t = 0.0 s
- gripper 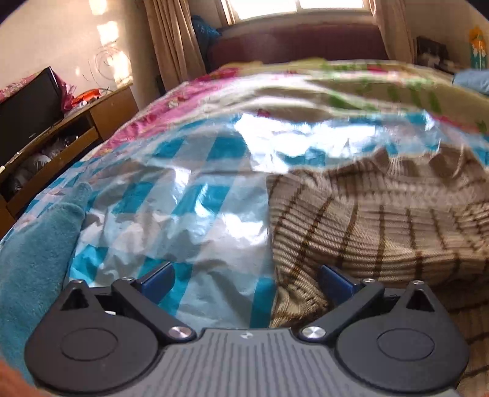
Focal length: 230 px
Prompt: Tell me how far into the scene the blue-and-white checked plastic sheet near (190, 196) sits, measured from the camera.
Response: 25.7 centimeters

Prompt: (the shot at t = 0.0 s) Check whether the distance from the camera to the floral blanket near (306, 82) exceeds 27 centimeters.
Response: yes

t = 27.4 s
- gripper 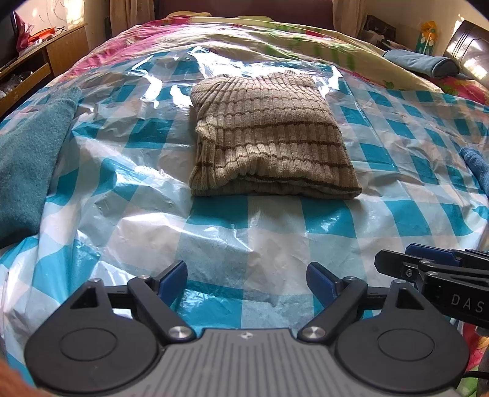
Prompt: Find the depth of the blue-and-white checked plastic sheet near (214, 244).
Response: 17.6 centimeters

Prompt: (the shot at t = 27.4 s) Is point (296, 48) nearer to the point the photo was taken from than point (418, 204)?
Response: no

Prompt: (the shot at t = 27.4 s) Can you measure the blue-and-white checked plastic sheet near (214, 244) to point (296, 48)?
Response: 68.0 centimeters

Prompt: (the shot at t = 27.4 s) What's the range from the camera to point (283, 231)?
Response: 20.2 centimeters

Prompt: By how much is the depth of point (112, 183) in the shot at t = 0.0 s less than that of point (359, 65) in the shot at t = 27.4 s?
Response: 20.0 centimeters

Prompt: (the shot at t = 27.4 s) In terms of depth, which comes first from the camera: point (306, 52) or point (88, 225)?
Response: point (88, 225)

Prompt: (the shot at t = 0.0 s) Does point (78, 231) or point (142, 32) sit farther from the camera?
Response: point (142, 32)

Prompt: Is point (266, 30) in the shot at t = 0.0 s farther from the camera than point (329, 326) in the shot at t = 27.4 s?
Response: yes

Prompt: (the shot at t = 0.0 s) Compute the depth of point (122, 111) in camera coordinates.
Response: 109.2 centimeters

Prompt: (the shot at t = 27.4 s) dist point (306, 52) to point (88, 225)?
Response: 71.0 centimeters

